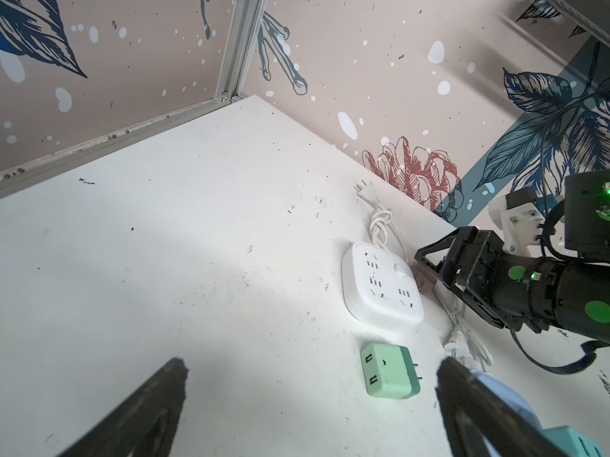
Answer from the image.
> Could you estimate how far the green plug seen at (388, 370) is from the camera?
Around 240 mm.
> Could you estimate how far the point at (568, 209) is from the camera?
Around 203 mm.
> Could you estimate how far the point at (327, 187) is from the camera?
Around 455 mm.
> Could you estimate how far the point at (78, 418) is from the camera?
Around 157 mm.
